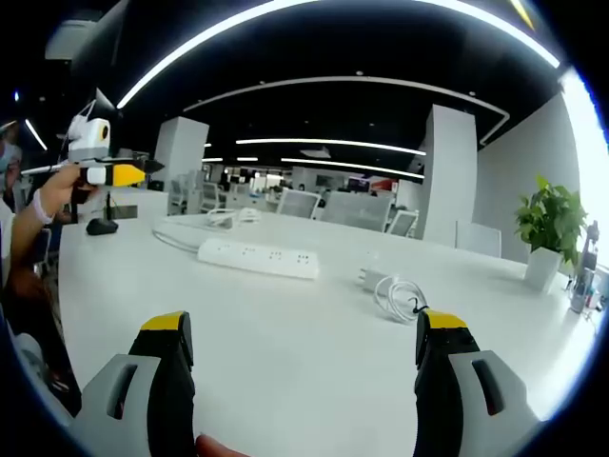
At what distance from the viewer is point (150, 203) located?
5.508 feet

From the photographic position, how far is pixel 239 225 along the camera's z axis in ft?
2.242

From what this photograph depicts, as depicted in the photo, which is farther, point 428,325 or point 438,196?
point 438,196

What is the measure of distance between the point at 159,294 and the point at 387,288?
0.998ft

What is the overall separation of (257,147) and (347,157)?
226.8 centimetres

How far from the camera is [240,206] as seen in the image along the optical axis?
297.9 cm

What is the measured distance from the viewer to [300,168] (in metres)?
5.039

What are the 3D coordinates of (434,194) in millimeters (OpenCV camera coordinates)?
(1692, -430, 2187)

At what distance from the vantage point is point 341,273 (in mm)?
362

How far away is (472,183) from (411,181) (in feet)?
8.024

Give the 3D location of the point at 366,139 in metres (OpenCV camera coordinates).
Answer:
(1.457, -2.037, 4.166)

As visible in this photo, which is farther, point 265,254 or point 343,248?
point 343,248

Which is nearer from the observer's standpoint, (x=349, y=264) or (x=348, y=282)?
(x=348, y=282)

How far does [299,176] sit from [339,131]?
5.131 ft

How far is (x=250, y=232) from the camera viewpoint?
60.0 centimetres

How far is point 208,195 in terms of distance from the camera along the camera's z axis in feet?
10.997

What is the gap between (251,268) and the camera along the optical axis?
31.3 centimetres
